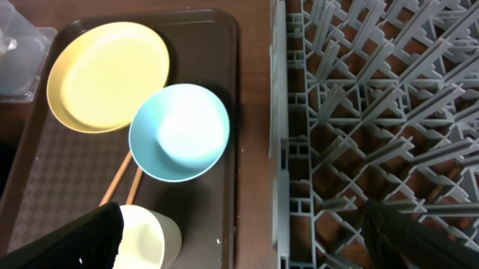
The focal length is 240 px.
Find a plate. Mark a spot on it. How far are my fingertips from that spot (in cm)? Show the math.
Where the fingertips would meet: at (236, 222), depth ≈ 9.5 cm
Plate: at (108, 75), depth ≈ 36.9 cm
Forward = object depth − fingertip depth = 36.9 − 9.5 = 27.4 cm
Right of the fingertips ≈ -19.6 cm
Down from the fingertips ≈ -12.4 cm
Straight-line distance = √(forward² + right² + down²) = √(27.4² + (-19.6)² + (-12.4)²) = 35.9 cm
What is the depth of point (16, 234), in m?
0.305
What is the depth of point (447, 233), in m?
0.254
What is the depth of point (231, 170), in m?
0.305
